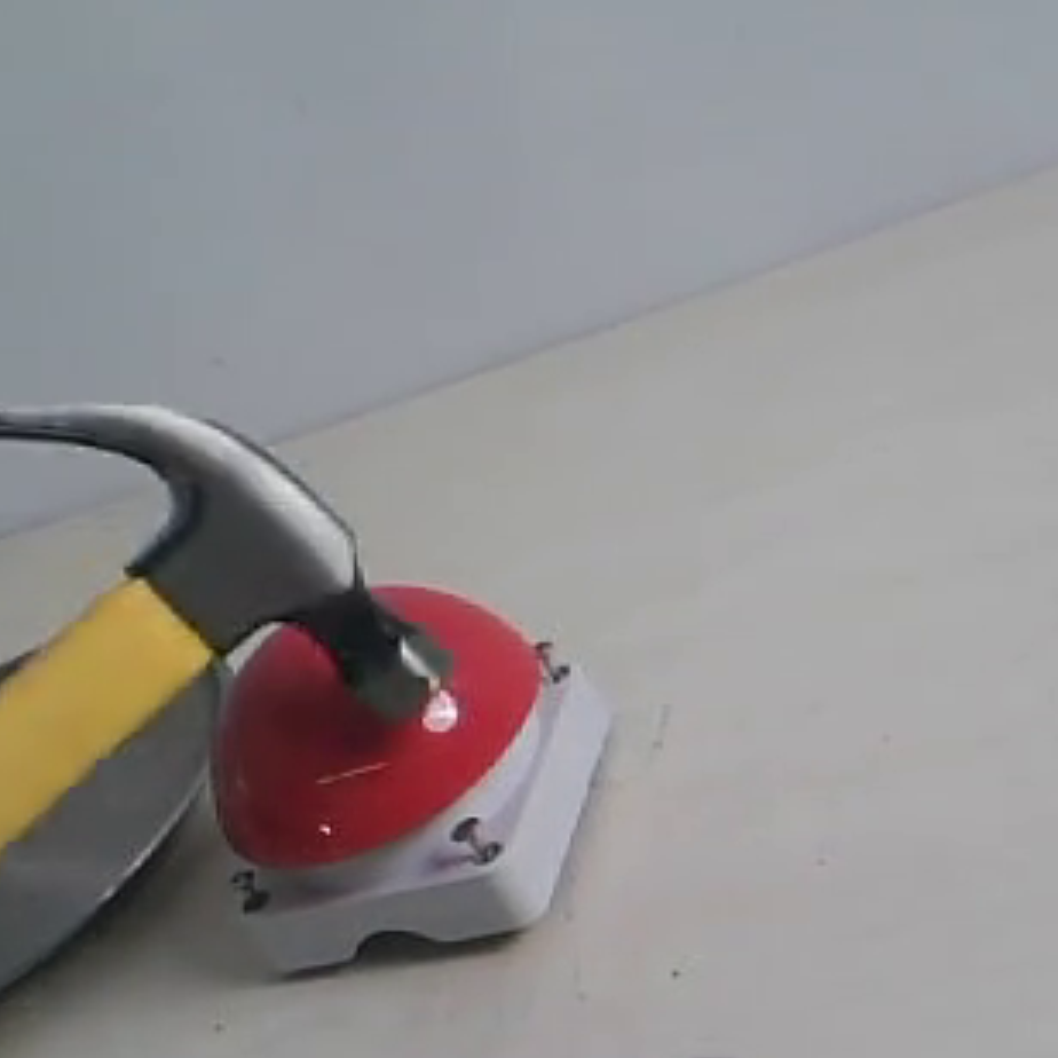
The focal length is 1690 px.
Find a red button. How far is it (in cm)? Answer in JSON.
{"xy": [321, 784], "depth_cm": 41.1}
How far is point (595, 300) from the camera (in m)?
0.704
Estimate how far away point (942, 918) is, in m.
0.366
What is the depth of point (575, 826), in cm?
43.3
